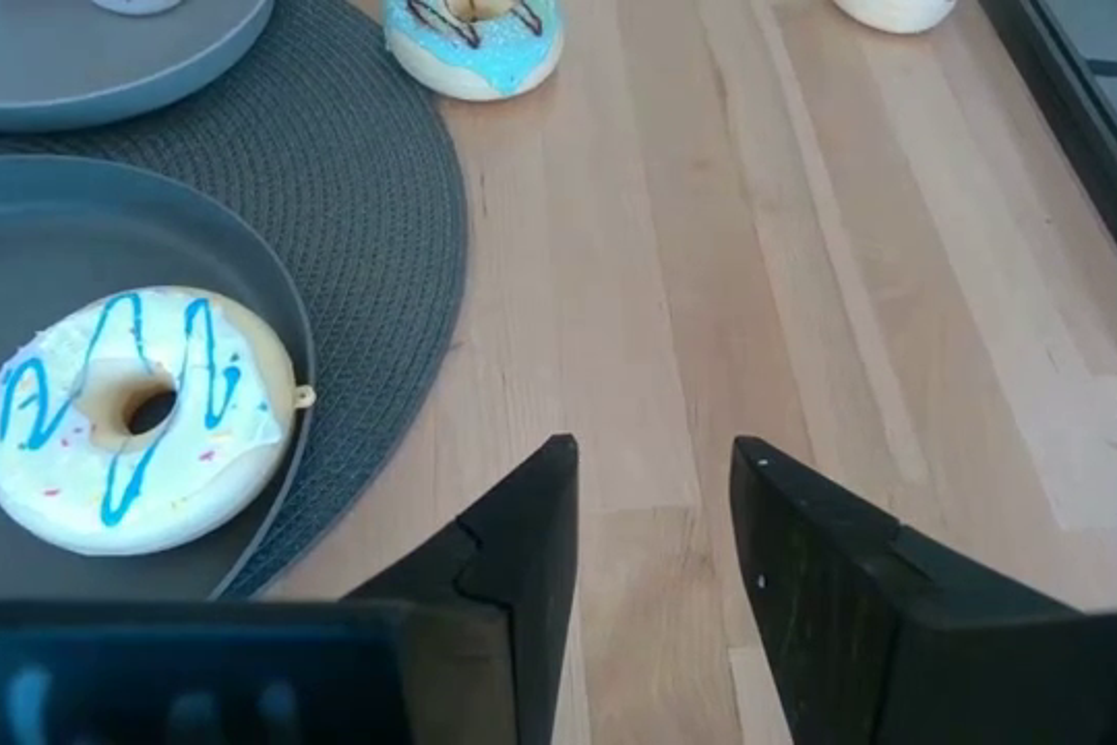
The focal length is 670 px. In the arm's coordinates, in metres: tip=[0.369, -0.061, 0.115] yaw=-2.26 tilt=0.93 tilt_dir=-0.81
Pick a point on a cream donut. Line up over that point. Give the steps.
Cream donut: at (114, 493)
Going straight down, the gripper lands at: (561, 631)
Error right in the image ≈ -0.123 m
Error up in the image ≈ 0.024 m
Image right, in the arm's axes = (cos(yaw), sin(yaw)) = (cos(-2.26), sin(-2.26)) = (-0.636, -0.772)
Image up, in the arm's axes = (-sin(yaw), cos(yaw)) = (0.772, -0.636)
Move = error right × image right + error up × image up = -0.123 × (-0.636, -0.772) + 0.024 × (0.772, -0.636) = (0.097, 0.080) m
Target = tip + move = (0.369, -0.061) + (0.097, 0.080) = (0.466, 0.019) m
Length of the move = √(0.097² + 0.080²) = 0.126 m
Lined up already (within 0.02 m)? 0.126 ≥ 0.02, so no
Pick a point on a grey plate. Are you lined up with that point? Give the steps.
Grey plate: at (54, 230)
Going straight down, the gripper lands at: (561, 631)
Error right in the image ≈ -0.191 m
Error up in the image ≈ 0.131 m
Image right, in the arm's axes = (cos(yaw), sin(yaw)) = (cos(-2.26), sin(-2.26)) = (-0.636, -0.772)
Image up, in the arm's axes = (-sin(yaw), cos(yaw)) = (0.772, -0.636)
Move = error right × image right + error up × image up = -0.191 × (-0.636, -0.772) + 0.131 × (0.772, -0.636) = (0.223, 0.064) m
Target = tip + move = (0.369, -0.061) + (0.223, 0.064) = (0.592, 0.003) m
Length of the move = √(0.223² + 0.064²) = 0.232 m
Lined up (within 0.02 m)? 0.232 ≥ 0.02, so no
